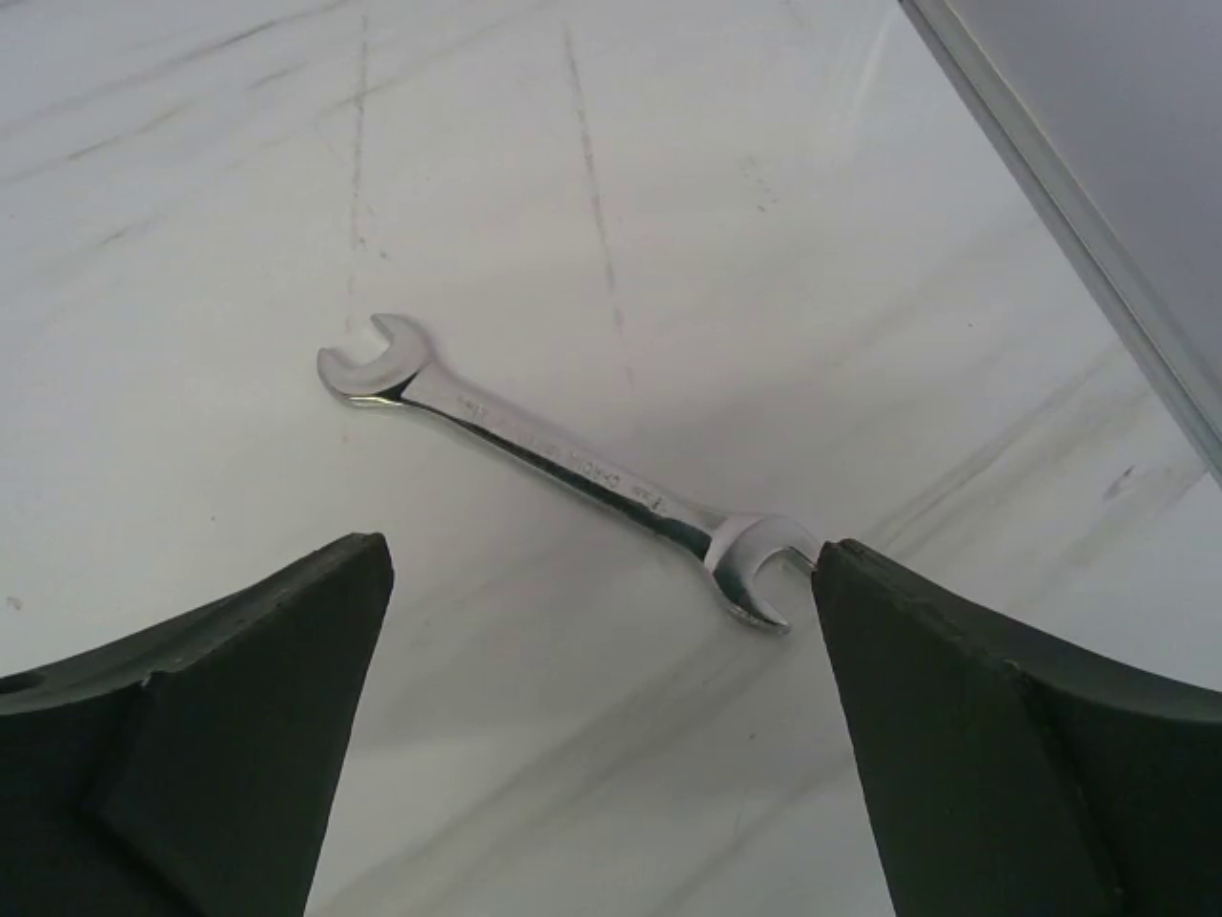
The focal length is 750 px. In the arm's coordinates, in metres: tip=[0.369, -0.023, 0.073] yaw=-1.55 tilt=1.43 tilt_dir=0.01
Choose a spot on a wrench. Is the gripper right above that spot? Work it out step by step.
Wrench: pixel (732, 545)
Spot straight below the gripper: (589, 651)
Error right in the image ≈ 0.040 m
Error up in the image ≈ 0.030 m
Image right, in the arm's axes = (cos(yaw), sin(yaw)) = (cos(-1.55), sin(-1.55)) = (0.021, -1.000)
Image up, in the arm's axes = (-sin(yaw), cos(yaw)) = (1.000, 0.021)
Move = error right × image right + error up × image up = 0.040 × (0.021, -1.000) + 0.030 × (1.000, 0.021) = (0.031, -0.039) m
Target = tip + move = (0.369, -0.023) + (0.031, -0.039) = (0.400, -0.062) m
Distance to move = √(0.031² + (-0.039)²) = 0.050 m
Lined up (within 0.02 m)? 0.050 ≥ 0.02, so no
